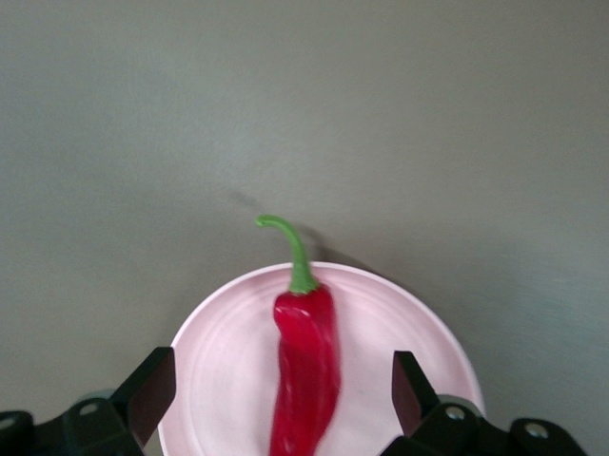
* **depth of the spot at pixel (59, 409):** 0.273 metres
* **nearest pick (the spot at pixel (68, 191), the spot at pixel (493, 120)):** the spot at pixel (493, 120)
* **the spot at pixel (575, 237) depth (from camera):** 0.225 metres
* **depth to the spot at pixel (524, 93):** 0.225 metres
